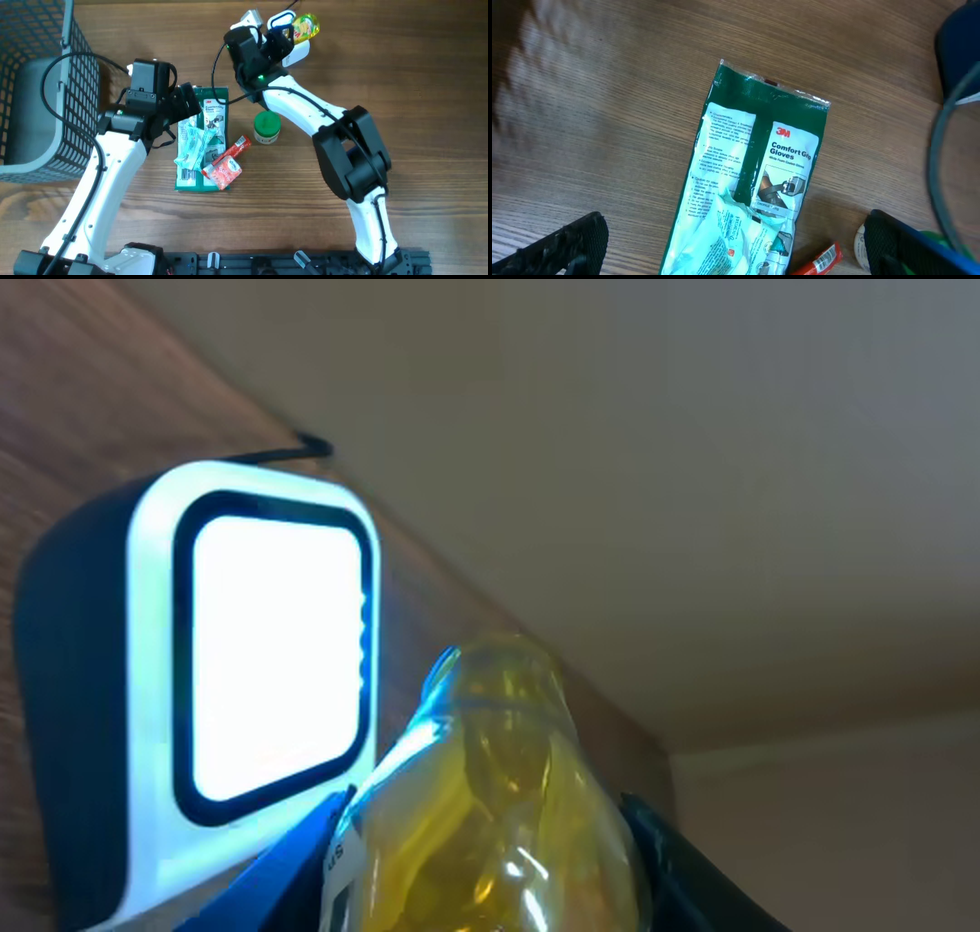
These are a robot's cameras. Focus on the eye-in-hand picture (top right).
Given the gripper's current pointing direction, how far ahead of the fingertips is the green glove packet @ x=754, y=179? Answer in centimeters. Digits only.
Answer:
14.0
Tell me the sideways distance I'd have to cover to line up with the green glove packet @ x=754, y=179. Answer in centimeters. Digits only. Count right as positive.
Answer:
1.9
